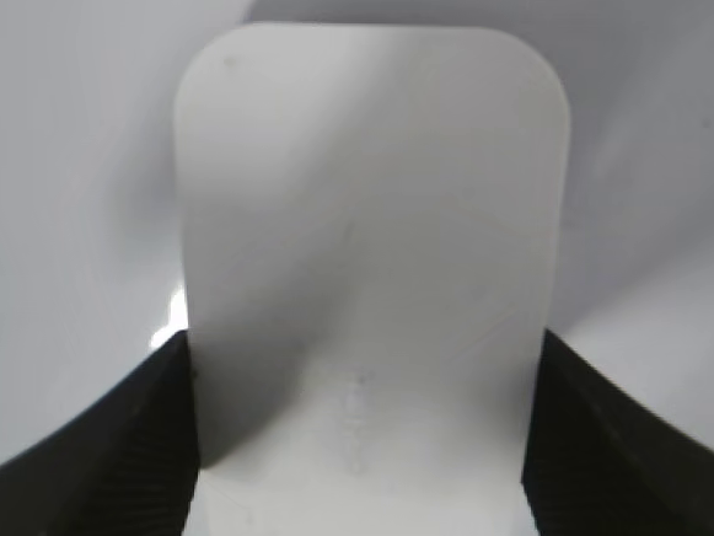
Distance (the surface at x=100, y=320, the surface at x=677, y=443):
12.7 centimetres
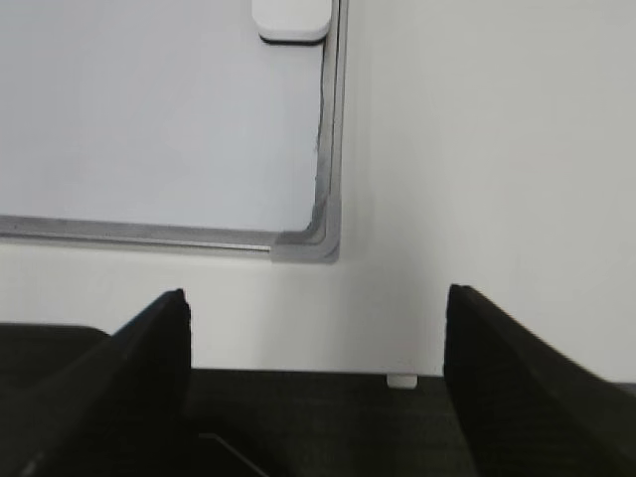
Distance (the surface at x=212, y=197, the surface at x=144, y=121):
8.3 centimetres
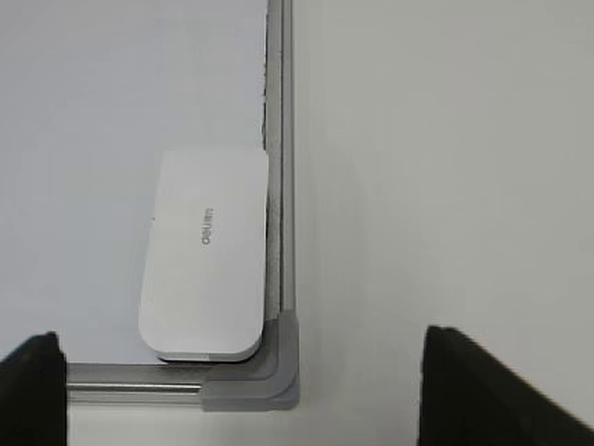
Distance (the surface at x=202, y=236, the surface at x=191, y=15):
22.8 centimetres
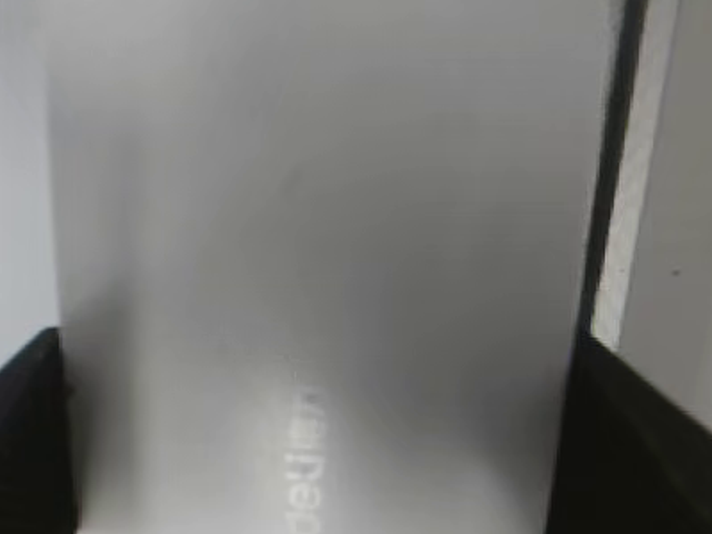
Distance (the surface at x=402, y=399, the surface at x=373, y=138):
3.2 centimetres
